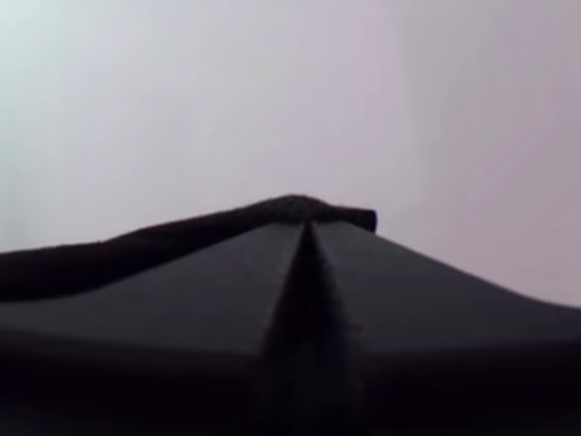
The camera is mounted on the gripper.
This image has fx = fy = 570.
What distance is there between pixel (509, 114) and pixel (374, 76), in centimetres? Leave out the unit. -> 19.5
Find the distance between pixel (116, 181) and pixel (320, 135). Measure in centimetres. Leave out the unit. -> 35.0
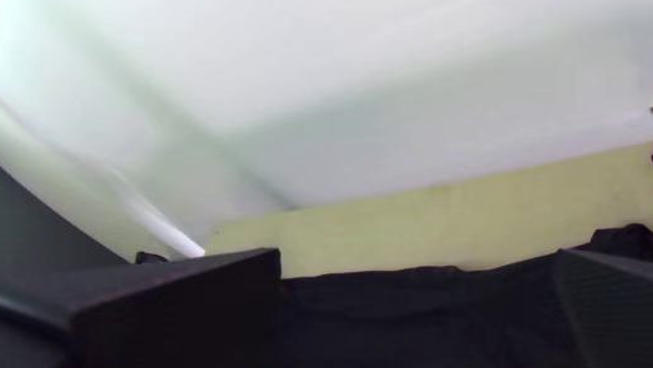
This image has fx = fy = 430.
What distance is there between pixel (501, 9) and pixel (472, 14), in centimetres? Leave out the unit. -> 3.6
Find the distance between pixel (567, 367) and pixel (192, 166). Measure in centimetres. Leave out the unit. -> 83.3
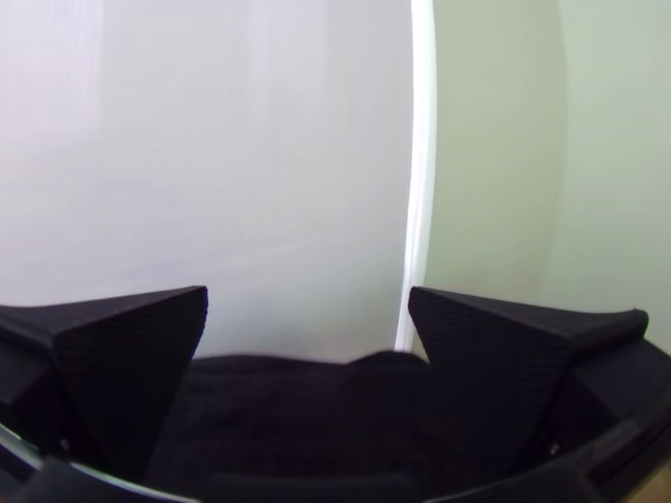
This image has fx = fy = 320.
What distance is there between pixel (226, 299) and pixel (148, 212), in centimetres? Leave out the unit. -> 12.6
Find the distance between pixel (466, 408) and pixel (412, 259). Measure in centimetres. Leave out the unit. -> 42.2
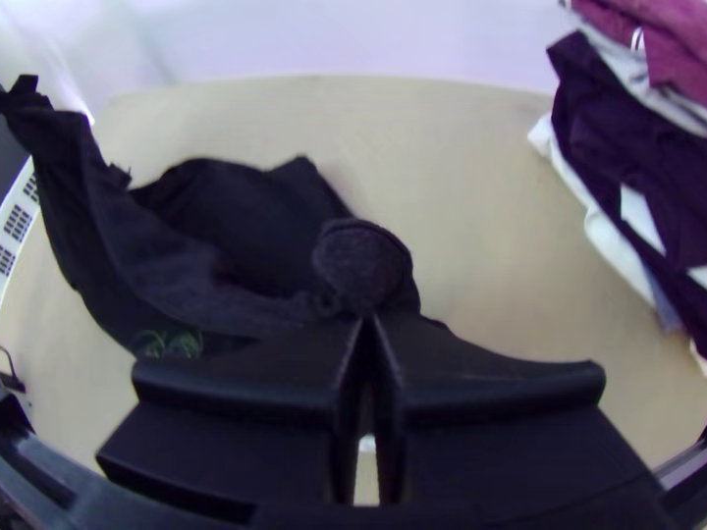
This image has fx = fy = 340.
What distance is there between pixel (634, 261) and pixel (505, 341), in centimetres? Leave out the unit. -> 14.9
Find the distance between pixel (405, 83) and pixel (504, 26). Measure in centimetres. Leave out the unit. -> 17.5
